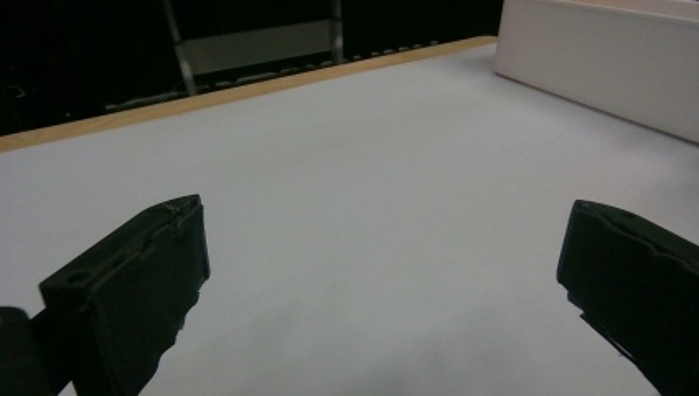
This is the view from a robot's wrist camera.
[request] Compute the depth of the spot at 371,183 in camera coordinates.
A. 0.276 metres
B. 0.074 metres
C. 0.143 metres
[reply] A
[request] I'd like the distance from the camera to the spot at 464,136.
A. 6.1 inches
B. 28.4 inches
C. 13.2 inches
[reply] C
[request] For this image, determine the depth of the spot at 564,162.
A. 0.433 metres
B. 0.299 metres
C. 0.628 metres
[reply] B
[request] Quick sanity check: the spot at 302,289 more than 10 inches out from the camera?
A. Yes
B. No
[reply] B
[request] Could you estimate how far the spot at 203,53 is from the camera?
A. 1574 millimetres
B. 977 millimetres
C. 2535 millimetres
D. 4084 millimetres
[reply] A
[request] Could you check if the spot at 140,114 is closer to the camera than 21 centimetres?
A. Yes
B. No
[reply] B
